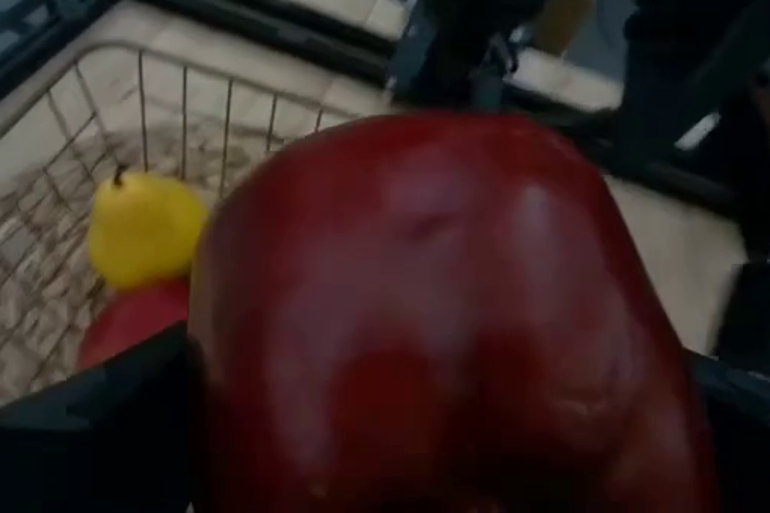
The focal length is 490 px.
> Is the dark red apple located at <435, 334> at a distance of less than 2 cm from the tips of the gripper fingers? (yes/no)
no
